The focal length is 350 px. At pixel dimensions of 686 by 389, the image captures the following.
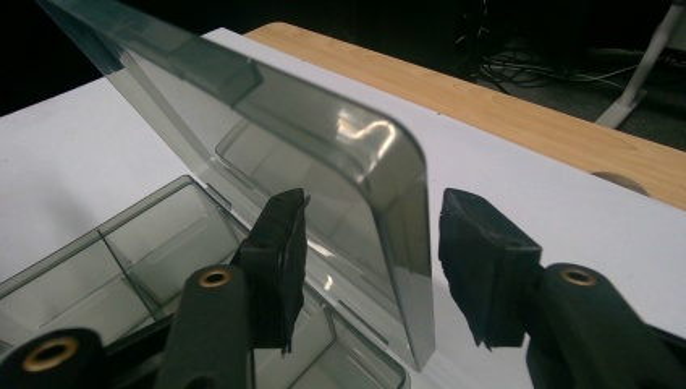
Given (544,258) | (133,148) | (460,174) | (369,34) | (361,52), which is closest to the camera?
(544,258)

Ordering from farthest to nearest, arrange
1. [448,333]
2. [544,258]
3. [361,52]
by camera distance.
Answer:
[361,52], [544,258], [448,333]

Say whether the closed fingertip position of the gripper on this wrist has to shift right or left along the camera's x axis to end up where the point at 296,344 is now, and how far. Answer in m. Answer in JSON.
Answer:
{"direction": "left", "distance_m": 0.031}

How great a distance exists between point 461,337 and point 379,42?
1.558 m

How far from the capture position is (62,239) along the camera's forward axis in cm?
27.2

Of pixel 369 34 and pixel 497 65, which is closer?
pixel 369 34

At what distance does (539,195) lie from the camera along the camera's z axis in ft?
0.847

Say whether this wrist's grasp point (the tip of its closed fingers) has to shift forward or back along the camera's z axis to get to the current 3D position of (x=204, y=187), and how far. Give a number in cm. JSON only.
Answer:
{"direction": "forward", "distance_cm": 12.2}

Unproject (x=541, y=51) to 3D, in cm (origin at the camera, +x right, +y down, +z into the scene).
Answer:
(93.1, -67.1, 163.7)

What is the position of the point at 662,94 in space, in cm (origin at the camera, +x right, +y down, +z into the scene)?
(132.2, -41.1, 144.4)

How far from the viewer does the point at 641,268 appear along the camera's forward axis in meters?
0.212

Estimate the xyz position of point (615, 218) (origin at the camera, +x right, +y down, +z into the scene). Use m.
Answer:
(0.187, 0.016, 0.238)

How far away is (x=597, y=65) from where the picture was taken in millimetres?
1621

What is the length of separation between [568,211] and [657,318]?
79 mm

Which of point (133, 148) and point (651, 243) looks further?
point (133, 148)

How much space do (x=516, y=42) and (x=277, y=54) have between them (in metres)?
1.748

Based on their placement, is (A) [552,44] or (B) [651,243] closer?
(B) [651,243]

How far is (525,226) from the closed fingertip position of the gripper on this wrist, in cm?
17.4

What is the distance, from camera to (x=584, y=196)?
0.830ft

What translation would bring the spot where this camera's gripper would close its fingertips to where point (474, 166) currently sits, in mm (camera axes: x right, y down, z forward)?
(98, -29, 172)

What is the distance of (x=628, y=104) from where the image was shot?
1.350m

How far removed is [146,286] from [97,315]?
2.7cm

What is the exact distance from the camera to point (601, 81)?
5.118ft

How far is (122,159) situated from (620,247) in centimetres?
41.1

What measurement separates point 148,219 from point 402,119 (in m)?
0.232

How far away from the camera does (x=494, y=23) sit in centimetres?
173.4

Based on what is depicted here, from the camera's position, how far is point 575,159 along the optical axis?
0.306 metres
